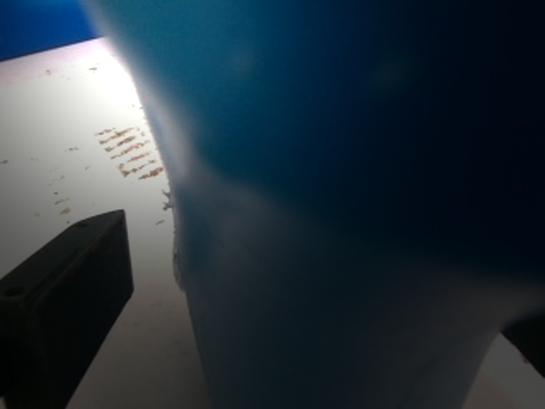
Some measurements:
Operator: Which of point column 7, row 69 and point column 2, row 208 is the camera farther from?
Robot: Point column 7, row 69 is further away.
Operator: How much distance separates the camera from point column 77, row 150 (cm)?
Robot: The depth is 25.3 cm.
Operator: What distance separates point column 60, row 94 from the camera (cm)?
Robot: 31.0 cm, roughly.
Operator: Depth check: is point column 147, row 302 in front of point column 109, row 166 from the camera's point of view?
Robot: Yes.
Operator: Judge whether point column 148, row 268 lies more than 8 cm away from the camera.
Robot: Yes.
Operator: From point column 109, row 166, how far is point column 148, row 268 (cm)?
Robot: I'd say 9.4 cm.
